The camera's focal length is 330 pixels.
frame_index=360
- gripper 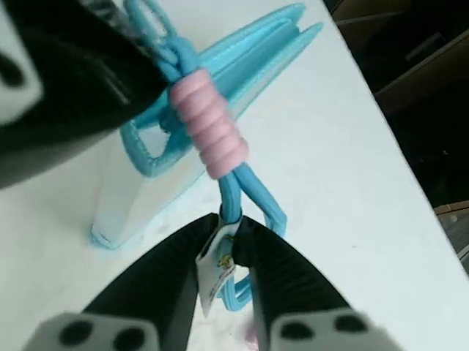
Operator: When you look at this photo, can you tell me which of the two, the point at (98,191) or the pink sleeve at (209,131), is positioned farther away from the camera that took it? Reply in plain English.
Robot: Comparing how far the point at (98,191) and the pink sleeve at (209,131) are from the camera, the farther is the point at (98,191).
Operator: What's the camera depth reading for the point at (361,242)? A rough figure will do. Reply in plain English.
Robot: Relative to the camera, the point at (361,242) sits at a depth of 15 inches.
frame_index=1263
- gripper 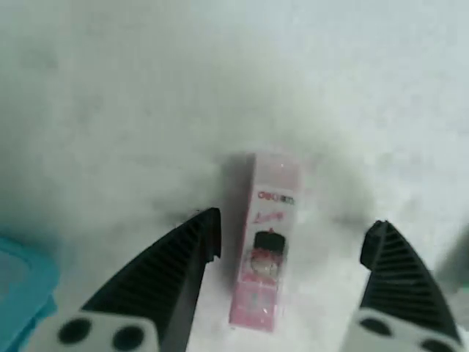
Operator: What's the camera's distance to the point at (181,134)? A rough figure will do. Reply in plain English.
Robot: The z-distance from the camera to the point at (181,134) is 5 inches.
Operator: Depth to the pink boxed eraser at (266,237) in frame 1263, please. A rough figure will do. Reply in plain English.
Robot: From where the picture was taken, the pink boxed eraser at (266,237) in frame 1263 is about 5 inches away.
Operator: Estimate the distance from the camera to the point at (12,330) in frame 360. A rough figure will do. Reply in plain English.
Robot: The camera's distance to the point at (12,330) in frame 360 comes out to 9 inches.
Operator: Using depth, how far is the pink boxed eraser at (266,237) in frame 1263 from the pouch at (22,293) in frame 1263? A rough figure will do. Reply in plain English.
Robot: The 3D distance between the pink boxed eraser at (266,237) in frame 1263 and the pouch at (22,293) in frame 1263 comes to 3 inches.
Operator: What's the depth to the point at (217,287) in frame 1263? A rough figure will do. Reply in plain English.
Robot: The distance from the camera to the point at (217,287) in frame 1263 is 5 inches.
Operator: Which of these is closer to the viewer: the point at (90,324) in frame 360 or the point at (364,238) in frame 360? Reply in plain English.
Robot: Of the point at (364,238) in frame 360 and the point at (90,324) in frame 360, the one nearer the lens is the point at (90,324) in frame 360.
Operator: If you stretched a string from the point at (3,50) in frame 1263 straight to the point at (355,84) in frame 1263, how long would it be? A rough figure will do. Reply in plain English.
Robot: Going straight from the point at (3,50) in frame 1263 to the point at (355,84) in frame 1263 covers 5 inches.
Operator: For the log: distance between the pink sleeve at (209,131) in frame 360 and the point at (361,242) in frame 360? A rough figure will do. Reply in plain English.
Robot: Taking depth into account, the pink sleeve at (209,131) in frame 360 and the point at (361,242) in frame 360 are 12 inches apart.
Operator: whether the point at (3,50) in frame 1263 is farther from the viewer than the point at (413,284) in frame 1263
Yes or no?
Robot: yes
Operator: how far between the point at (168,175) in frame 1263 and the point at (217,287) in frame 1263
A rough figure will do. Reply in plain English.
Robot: The distance of the point at (168,175) in frame 1263 from the point at (217,287) in frame 1263 is about 2 inches.
